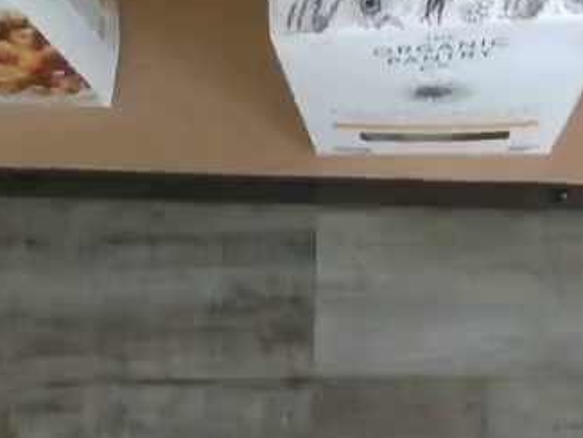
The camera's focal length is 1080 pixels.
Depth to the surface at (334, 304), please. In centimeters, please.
It's about 61.5cm away.
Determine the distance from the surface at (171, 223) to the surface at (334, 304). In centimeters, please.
Close to 10.7cm.
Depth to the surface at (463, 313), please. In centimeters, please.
I'd estimate 60.5cm.
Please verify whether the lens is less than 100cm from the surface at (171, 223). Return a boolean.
true
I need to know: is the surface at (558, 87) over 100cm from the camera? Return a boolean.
false
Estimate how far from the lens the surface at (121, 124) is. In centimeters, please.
Somewhere near 57.1cm.
